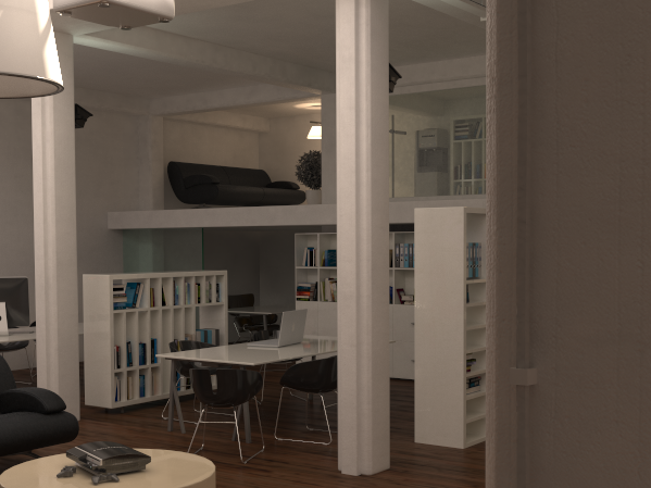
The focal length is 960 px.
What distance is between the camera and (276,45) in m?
14.8

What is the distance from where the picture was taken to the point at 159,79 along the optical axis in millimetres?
17837

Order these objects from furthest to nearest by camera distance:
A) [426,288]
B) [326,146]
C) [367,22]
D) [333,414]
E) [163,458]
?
[326,146]
[333,414]
[426,288]
[367,22]
[163,458]

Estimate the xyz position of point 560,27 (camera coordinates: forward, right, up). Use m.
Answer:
(1.65, 0.40, 0.37)

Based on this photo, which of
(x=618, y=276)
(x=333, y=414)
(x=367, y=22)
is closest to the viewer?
(x=618, y=276)

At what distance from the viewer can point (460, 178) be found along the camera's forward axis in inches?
637

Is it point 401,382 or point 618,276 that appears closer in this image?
point 618,276

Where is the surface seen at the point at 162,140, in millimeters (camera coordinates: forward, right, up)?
(20443, -3439, 2171)

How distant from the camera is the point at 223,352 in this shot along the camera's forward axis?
1202cm

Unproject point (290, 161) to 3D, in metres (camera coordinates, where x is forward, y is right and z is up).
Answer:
(23.01, -0.83, 1.96)

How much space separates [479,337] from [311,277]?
668 cm

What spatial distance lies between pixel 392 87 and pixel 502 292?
845 centimetres

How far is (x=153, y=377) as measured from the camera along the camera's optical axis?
44.7 ft

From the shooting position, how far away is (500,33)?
171 centimetres

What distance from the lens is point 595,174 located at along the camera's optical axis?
1.61 meters

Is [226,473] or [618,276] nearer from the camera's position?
[618,276]

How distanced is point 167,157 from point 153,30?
24.7 feet

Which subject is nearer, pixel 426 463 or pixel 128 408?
pixel 426 463

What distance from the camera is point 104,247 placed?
19.6 m

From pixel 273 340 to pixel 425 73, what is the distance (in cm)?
577

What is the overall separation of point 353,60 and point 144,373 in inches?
240

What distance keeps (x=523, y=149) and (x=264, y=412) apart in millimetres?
11764

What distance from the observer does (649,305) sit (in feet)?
5.12
